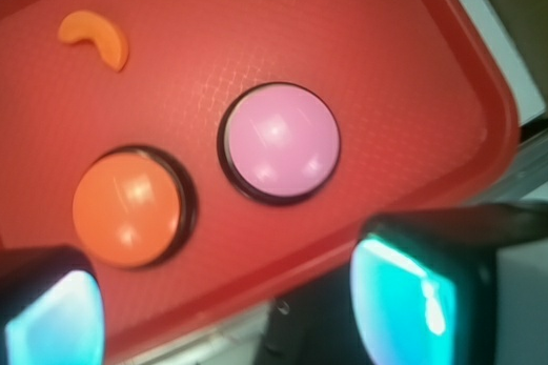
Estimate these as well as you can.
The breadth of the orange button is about 2.9 inches.
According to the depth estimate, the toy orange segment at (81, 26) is 10.4 inches from the camera.
